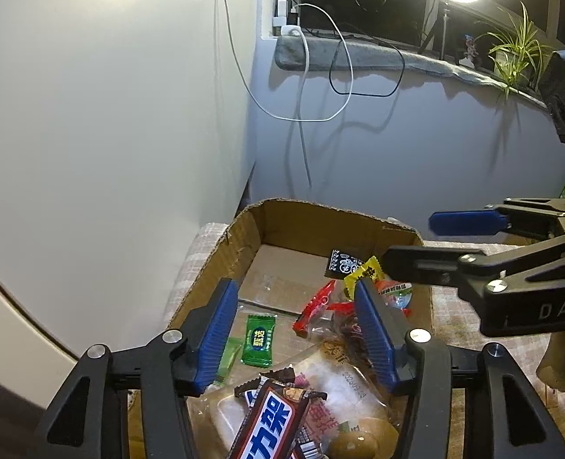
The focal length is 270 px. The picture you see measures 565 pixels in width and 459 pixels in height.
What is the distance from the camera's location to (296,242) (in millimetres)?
287

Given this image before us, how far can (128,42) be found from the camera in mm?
134

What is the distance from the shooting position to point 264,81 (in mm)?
566

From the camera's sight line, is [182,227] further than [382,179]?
No

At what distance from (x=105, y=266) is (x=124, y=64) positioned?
14.2 cm

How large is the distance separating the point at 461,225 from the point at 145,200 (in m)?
0.248

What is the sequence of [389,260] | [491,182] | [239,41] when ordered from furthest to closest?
[491,182], [239,41], [389,260]

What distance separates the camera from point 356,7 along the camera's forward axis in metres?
0.945

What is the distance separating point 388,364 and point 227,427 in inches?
5.12

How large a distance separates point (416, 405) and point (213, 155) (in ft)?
1.249

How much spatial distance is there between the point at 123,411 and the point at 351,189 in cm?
74.3

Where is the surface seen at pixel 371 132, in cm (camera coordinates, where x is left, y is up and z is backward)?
(-22.2, 24.2, -62.5)

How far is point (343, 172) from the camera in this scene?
0.710 meters

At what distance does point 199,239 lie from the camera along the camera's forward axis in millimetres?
323

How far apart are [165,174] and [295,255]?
0.514 feet

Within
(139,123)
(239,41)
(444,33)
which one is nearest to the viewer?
(139,123)

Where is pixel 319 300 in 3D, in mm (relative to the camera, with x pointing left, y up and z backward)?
(-31, -61, -225)

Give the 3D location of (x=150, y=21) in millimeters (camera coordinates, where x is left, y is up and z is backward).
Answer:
(108, 161, -149)

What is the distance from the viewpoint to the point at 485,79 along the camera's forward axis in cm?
46.1

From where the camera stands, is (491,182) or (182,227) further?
(491,182)

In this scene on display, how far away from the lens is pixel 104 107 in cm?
13.3

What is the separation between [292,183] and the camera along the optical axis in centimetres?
75.2

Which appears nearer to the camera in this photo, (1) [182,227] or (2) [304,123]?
(1) [182,227]
